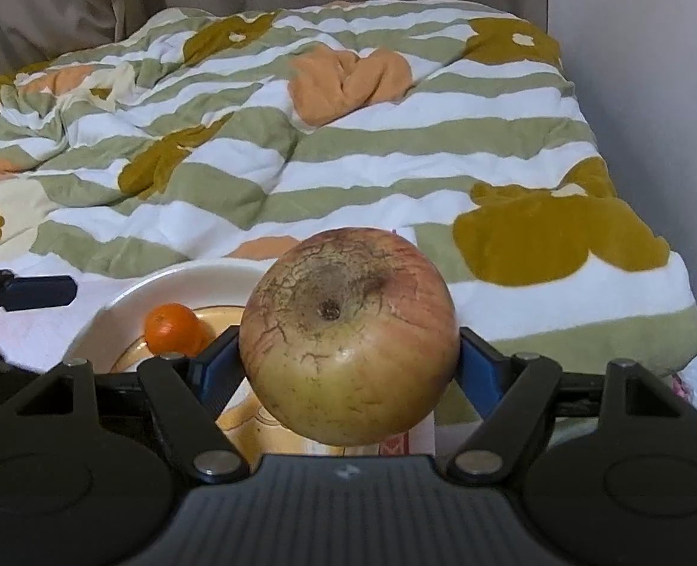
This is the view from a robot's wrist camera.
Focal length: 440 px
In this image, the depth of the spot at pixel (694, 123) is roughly 50 cm.
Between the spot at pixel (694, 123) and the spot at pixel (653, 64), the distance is 15 cm.
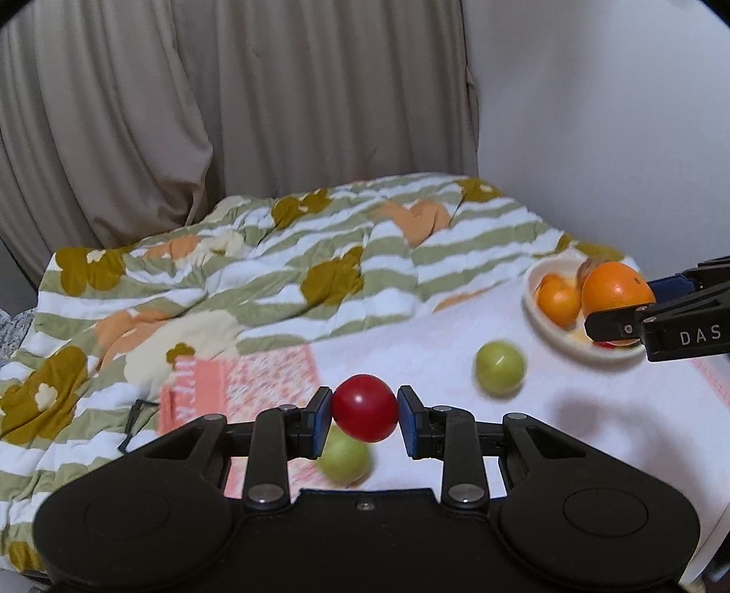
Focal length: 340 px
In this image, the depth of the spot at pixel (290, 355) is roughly 42 cm.
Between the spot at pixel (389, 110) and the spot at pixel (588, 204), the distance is 88 cm.
